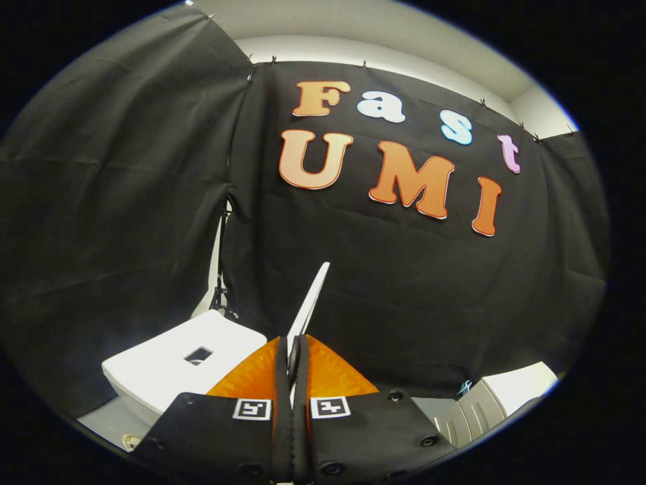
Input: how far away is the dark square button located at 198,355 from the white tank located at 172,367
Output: 88 millimeters
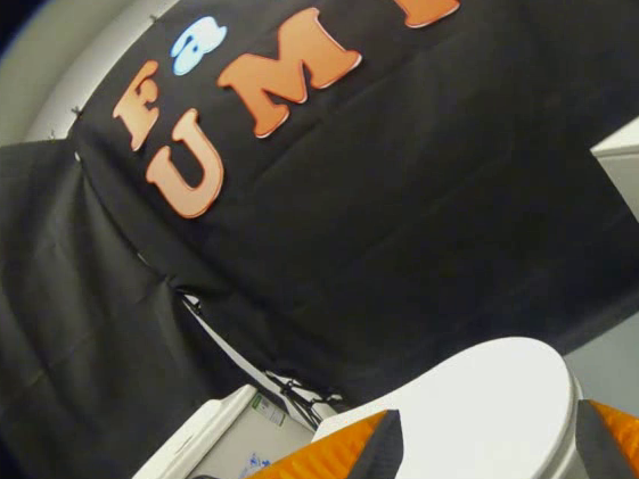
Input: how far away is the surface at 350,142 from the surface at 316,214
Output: 297 millimeters
